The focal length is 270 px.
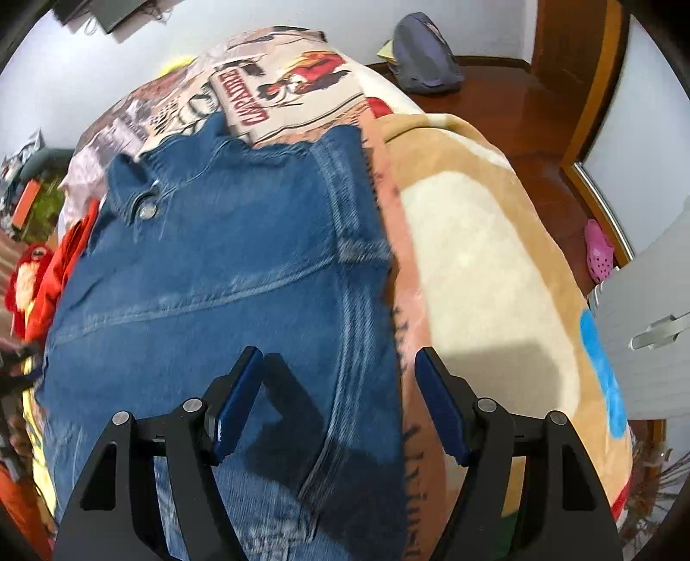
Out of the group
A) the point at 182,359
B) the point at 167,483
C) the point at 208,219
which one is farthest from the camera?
the point at 208,219

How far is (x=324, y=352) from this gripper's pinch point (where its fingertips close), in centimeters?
0.9

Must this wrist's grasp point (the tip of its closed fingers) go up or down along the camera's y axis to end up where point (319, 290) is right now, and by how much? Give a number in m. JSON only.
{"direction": "up", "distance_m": 0.034}

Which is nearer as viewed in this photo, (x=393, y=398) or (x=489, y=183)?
(x=393, y=398)

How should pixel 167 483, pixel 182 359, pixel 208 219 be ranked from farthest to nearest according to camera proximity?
1. pixel 208 219
2. pixel 182 359
3. pixel 167 483

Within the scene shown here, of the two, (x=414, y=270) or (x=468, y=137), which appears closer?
(x=414, y=270)

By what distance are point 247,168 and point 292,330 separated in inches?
6.44

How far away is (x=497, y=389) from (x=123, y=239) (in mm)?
347

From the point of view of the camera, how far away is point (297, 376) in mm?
130

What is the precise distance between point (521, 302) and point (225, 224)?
21.4cm

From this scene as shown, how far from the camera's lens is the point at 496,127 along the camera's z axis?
0.84m

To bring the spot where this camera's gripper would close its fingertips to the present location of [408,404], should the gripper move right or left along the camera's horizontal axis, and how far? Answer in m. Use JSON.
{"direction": "right", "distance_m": 0.036}

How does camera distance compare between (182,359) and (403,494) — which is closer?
(403,494)

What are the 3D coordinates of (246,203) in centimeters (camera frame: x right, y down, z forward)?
(-7.3, -6.6, 19.7)

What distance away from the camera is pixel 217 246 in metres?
0.18

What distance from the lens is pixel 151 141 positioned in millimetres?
391

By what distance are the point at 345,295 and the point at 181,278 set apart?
5.05 inches

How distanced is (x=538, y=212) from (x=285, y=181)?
2.893 feet

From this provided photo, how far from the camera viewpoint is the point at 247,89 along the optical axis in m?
0.35

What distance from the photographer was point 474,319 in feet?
0.43

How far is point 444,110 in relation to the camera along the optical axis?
3.047ft

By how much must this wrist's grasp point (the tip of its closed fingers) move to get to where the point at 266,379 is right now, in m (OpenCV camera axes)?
(-0.038, 0.013, 0.002)

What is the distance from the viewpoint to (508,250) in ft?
0.46

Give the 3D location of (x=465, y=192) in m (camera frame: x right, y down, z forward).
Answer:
(0.089, -0.065, 0.159)

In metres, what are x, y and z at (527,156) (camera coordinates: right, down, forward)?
(0.762, -0.515, 0.760)

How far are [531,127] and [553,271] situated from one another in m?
1.24

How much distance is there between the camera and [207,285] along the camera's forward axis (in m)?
0.17
